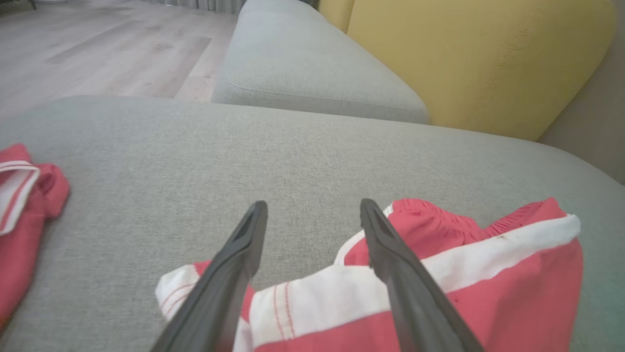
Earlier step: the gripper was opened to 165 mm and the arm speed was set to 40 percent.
Q: Which of the spot at column 460, row 197 and the spot at column 286, row 272 is the camera farther from?
A: the spot at column 460, row 197
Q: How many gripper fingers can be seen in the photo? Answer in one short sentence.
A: Two gripper fingers can be seen.
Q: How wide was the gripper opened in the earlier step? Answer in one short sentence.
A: The gripper was opened to 165 mm.
Q: State how much farther from the camera the spot at column 494, row 86 is than the spot at column 512, row 274. Round it.
A: ~16 inches
Q: Report the point-to-point distance between the spot at column 512, row 274 and the spot at column 185, row 24. Round it.
A: ~115 inches
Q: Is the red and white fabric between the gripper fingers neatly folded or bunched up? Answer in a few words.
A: Loosely bunched up
Q: Tell me the distance between the camera and the spot at column 193, row 33. Round it.
A: ~78 inches
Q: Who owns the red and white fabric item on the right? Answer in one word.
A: Unknown
